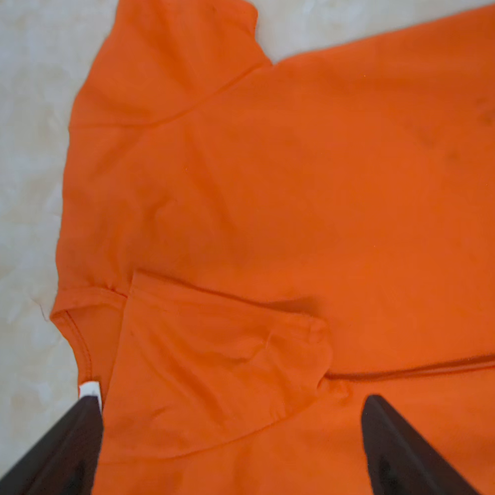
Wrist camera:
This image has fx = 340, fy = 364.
How deep is the orange t-shirt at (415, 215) relative to the fingertips, in the gripper's pointing direction?
14.1 cm
The orange t-shirt, left or right of the fingertips, and how much?
right by 12.1 cm
